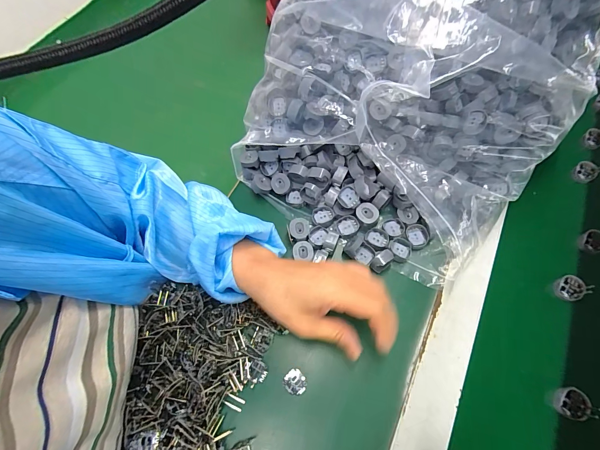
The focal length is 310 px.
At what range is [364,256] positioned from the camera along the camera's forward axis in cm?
37.7

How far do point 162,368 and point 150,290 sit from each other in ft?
0.285

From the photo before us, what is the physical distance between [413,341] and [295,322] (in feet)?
0.468

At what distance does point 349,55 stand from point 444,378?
1.289ft

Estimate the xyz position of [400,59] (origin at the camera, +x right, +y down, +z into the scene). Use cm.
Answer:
(12.3, -20.3, 37.8)

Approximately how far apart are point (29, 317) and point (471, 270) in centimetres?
42.4

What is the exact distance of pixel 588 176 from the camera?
0.420 meters

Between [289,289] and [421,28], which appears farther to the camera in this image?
[421,28]

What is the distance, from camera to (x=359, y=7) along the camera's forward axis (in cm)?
38.0

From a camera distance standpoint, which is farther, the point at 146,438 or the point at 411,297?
the point at 411,297

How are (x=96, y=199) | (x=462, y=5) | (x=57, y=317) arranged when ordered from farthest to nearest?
(x=462, y=5), (x=96, y=199), (x=57, y=317)

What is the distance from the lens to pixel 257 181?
41.8 centimetres

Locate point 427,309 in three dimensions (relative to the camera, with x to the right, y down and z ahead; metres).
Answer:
(0.145, 0.096, 0.350)

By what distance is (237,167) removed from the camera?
425 millimetres

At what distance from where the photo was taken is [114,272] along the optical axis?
11.47 inches

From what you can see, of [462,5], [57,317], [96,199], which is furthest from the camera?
[462,5]

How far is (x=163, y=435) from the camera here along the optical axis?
29.0 centimetres

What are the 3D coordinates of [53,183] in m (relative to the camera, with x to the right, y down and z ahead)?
(-0.201, -0.033, 0.252)

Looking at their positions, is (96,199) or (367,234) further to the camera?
(367,234)

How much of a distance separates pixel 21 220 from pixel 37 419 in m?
0.142

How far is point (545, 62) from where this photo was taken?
32.5 cm

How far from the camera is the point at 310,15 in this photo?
39.8 centimetres

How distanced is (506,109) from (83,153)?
1.518 feet
